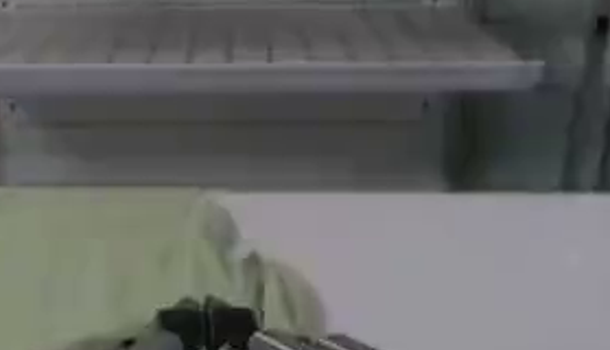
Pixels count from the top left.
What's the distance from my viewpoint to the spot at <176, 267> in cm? Approx. 38.6 centimeters.
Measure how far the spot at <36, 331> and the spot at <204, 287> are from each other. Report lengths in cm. Approx. 8.7 centimeters.
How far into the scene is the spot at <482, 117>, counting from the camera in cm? Approx. 134.9 centimeters.
